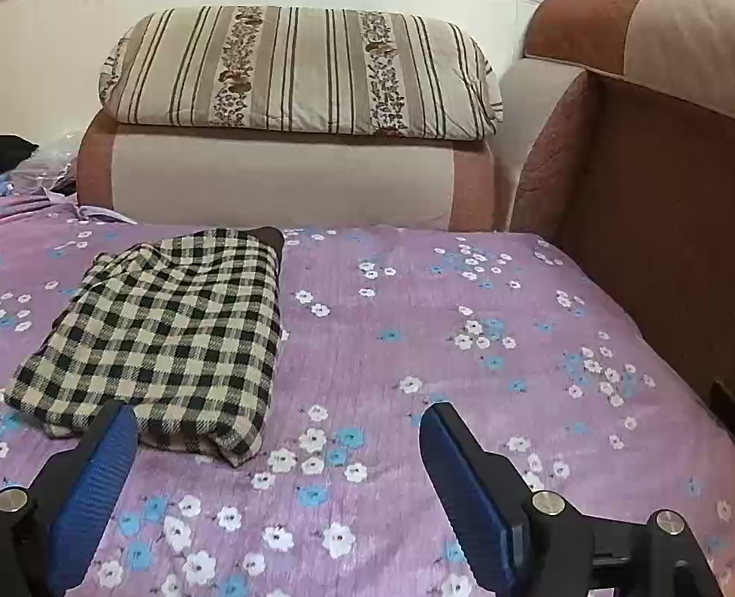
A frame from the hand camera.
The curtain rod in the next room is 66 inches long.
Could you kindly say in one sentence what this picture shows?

The picture shows a gripper facing a floral-covered surface with a folded cloth on it and an upholstered backrest behind.

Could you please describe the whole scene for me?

A folded black and cream checkered cloth lies on a purple sheet printed with white and blue flowers. Behind it is a beige and brown upholstered backrest with a striped, patterned cushion resting on top. The two fingers of a gripper reach in from the bottom of the view.

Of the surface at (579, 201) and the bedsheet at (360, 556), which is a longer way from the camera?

the surface at (579, 201)

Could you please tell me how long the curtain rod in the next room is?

The curtain rod in the next room is 66 inches long.

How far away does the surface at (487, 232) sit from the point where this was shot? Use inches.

around 34.8in

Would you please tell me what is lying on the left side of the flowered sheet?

It is a folded cloth with a black and cream checkered pattern.

